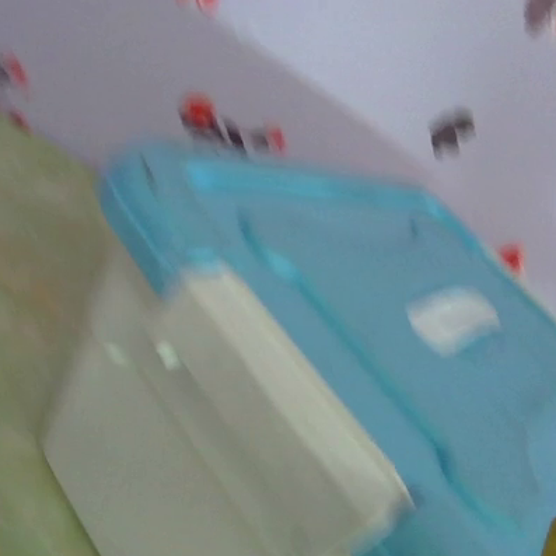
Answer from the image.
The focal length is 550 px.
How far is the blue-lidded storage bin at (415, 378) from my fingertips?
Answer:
It's 132 mm.
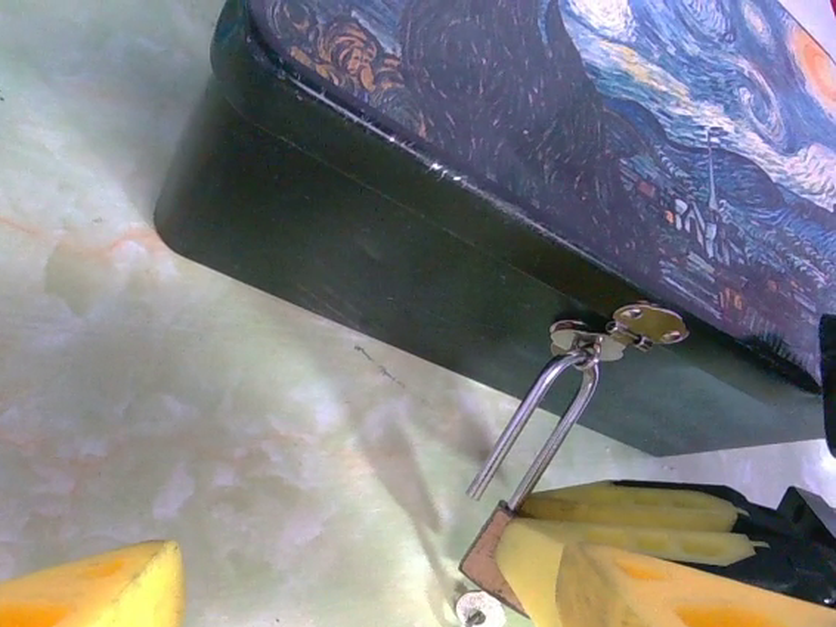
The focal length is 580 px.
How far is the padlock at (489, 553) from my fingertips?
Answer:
It's 101 mm.
